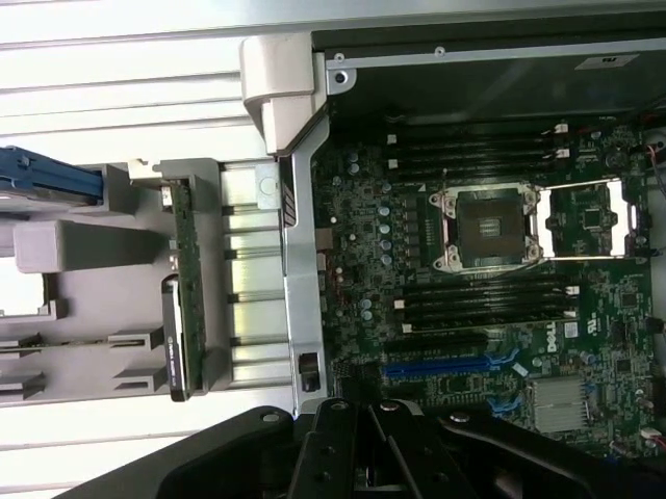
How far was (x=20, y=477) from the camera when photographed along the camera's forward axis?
0.373 m

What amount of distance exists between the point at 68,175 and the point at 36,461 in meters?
0.276

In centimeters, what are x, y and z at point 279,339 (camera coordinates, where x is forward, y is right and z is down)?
(37.2, -4.8, 7.7)

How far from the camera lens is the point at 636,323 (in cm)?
36.0

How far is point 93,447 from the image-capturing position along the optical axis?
1.218ft

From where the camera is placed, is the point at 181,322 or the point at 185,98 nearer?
the point at 181,322

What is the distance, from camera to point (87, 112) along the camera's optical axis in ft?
1.200

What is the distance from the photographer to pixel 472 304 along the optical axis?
352 mm

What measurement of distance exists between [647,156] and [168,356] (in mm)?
428

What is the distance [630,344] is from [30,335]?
0.532m

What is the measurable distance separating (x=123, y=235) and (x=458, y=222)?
0.269 metres

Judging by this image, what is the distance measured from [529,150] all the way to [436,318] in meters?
0.165

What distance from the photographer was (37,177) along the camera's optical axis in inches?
9.84

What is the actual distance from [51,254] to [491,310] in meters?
0.322

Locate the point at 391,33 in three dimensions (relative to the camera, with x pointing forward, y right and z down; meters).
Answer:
(0.198, 0.029, -0.108)

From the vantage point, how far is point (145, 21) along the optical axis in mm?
364

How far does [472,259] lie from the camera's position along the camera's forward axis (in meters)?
0.352

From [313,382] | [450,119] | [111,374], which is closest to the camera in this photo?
[313,382]

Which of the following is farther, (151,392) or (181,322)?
(151,392)

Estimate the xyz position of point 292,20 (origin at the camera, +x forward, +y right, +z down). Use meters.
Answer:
(0.366, -0.035, -0.211)

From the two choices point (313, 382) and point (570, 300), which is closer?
point (313, 382)

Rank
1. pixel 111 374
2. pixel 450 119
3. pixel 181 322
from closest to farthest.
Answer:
pixel 181 322, pixel 450 119, pixel 111 374

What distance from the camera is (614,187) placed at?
1.011 feet
